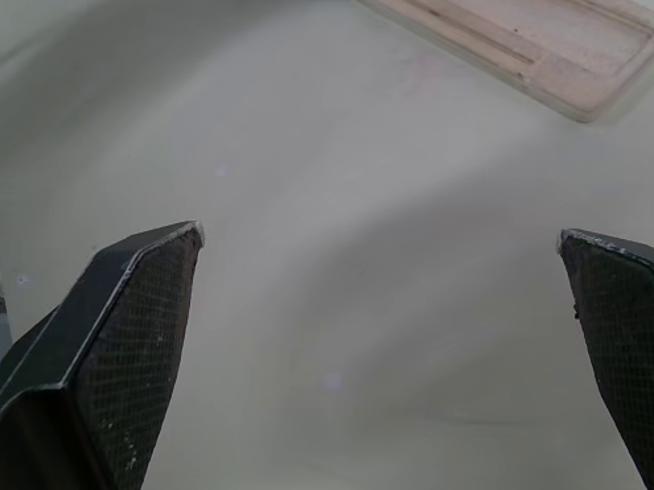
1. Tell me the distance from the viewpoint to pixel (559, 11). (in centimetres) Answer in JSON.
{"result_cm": 20.2}
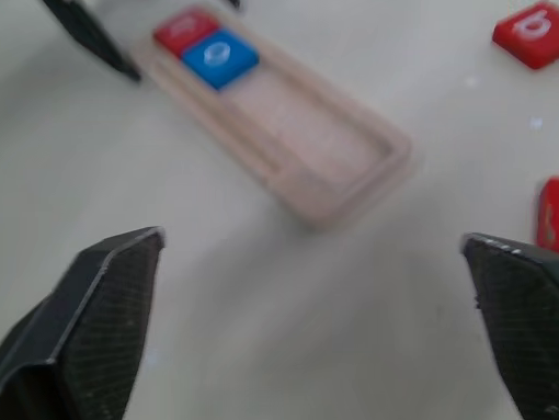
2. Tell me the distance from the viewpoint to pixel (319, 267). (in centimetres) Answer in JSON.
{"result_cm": 16.0}
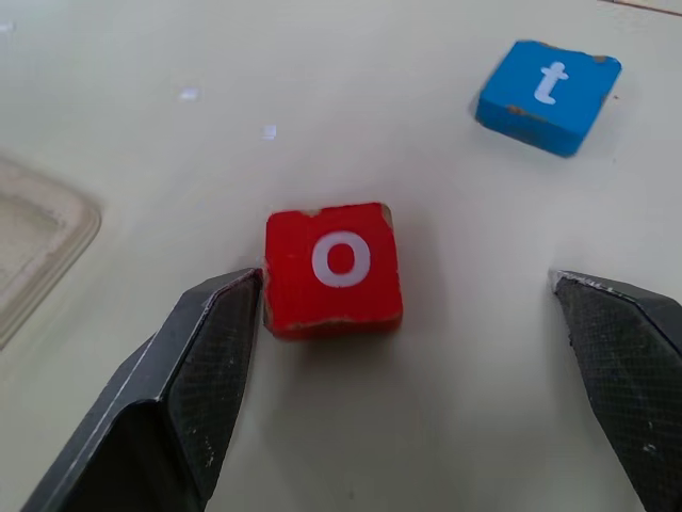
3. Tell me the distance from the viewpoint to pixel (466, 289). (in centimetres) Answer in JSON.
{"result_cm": 10.4}
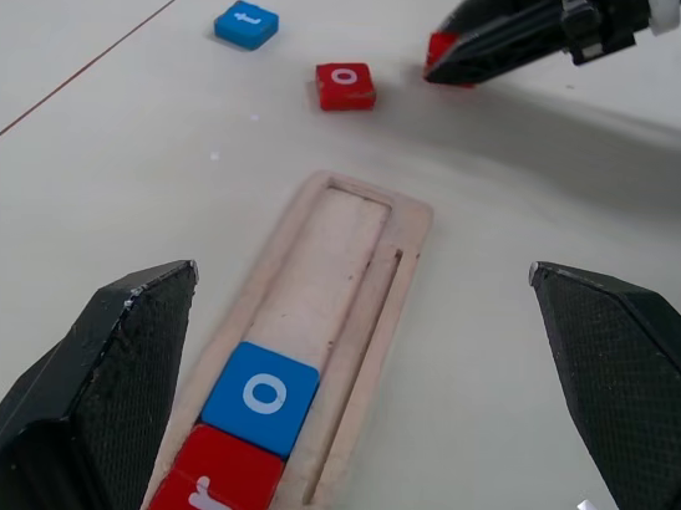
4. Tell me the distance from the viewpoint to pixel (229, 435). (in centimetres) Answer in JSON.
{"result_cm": 15.3}
